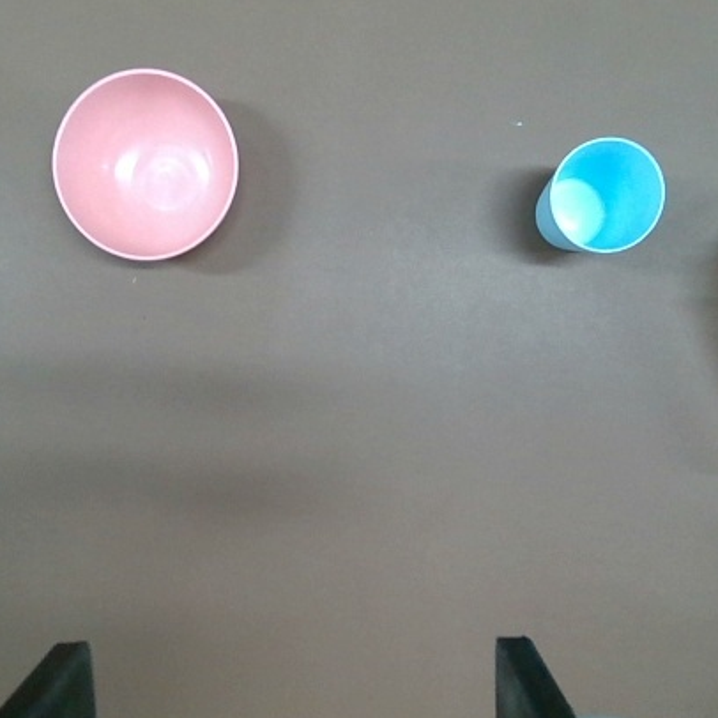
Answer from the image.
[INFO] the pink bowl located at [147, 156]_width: 13.2 cm
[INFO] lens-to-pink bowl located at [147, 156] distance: 53.2 cm
